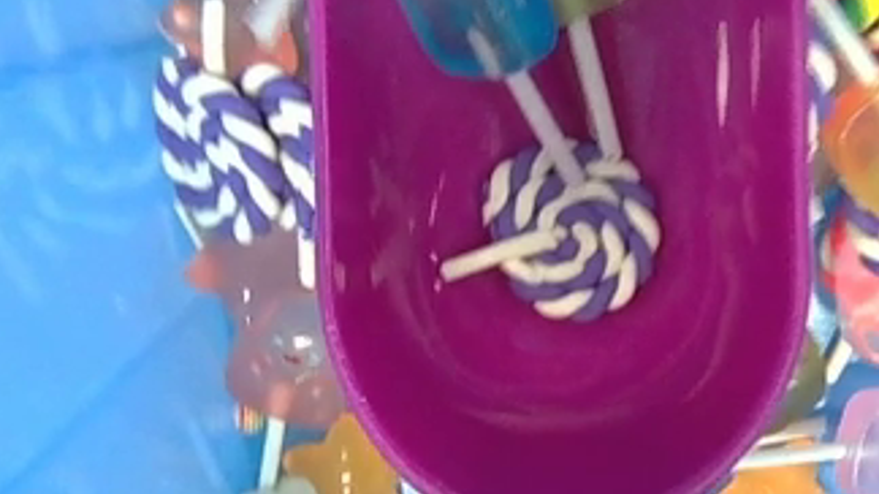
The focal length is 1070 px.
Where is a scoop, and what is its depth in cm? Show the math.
Location: (565, 443)
Edges: (357, 415), (772, 410)
Size in the image = √((772 - 357)² + (415 - 410)²) = 415 px
Real size ≈ 4.7 cm
Depth = focal length · real size / size in the image = 1070 · 4.7 / 415 = 12.1 cm
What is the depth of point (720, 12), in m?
0.130
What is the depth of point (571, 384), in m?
0.134
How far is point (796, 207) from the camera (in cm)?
12.3
